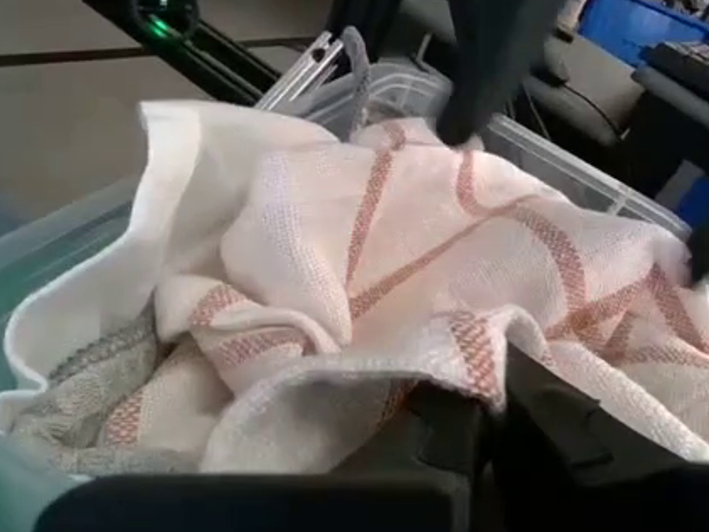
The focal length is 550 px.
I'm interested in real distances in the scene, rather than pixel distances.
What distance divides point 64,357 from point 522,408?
0.097 m

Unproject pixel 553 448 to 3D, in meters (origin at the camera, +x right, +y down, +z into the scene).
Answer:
(0.023, 0.021, 0.061)

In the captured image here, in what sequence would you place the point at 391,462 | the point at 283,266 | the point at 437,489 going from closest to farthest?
the point at 437,489
the point at 391,462
the point at 283,266

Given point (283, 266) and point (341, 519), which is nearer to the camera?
point (341, 519)

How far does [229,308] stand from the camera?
0.407 ft

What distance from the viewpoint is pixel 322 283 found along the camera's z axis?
127mm

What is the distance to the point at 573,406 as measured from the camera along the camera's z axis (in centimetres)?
7.1

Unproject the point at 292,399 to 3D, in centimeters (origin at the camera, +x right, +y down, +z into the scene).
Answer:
(-1.0, 2.2, 9.0)

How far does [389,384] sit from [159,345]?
6.8cm

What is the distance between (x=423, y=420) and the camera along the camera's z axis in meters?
0.069

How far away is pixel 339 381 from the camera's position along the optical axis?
87 millimetres

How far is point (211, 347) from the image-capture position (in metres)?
0.120

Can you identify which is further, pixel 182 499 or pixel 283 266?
pixel 283 266

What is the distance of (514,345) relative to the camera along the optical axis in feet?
0.311

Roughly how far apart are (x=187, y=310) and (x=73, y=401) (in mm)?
28

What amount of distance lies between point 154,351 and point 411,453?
0.087 metres

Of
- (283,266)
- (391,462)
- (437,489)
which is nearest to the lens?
(437,489)

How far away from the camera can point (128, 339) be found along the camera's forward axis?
5.11 inches

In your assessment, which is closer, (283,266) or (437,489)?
(437,489)

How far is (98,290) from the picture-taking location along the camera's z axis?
0.408 ft

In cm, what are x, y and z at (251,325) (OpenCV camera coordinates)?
(-2.1, 1.3, 12.0)
